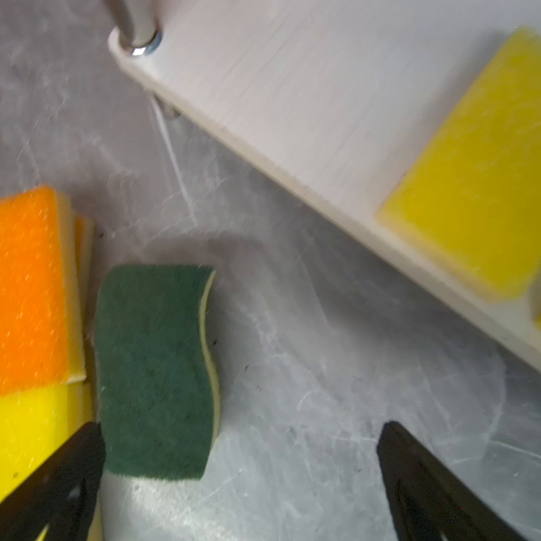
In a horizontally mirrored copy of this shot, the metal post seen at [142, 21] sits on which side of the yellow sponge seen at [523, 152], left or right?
right
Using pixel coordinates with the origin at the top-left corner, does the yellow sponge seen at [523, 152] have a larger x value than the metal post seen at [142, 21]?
yes
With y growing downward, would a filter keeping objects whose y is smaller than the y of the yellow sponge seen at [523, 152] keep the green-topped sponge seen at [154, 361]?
no
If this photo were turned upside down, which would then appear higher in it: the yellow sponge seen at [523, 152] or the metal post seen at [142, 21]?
the yellow sponge
